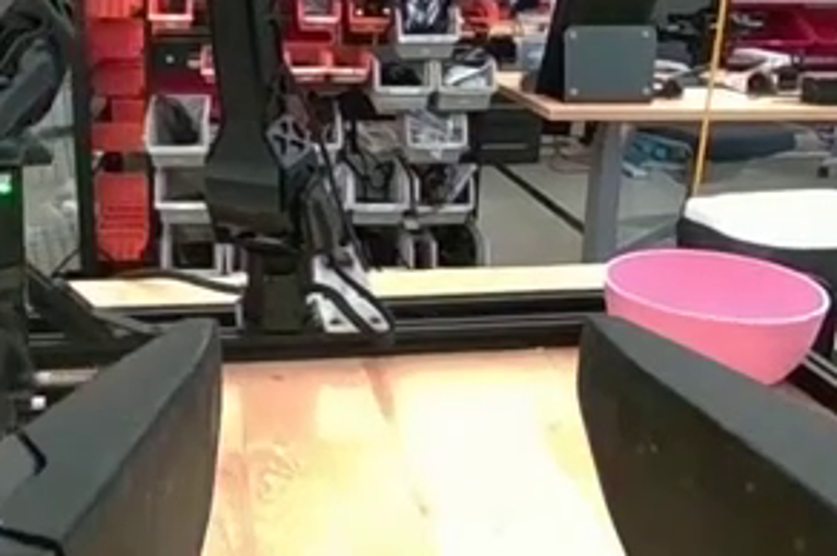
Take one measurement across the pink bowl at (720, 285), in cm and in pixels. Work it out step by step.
Physical size ~ 14.7 cm
Opposite edges: (621, 255), (812, 341)
Apparent size = sqrt((812 - 621)**2 + (341 - 255)**2) = 209 px
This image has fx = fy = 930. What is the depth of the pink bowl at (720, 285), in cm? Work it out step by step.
Depth = focal length * physical size / apparent size = 930 * 14.7 / 209 = 65.4 cm
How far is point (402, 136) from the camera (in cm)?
233.1
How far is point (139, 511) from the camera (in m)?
0.07
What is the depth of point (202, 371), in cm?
9.1
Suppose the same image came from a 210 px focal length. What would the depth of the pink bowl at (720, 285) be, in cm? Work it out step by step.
Depth = focal length * physical size / apparent size = 210 * 14.7 / 209 = 14.8 cm
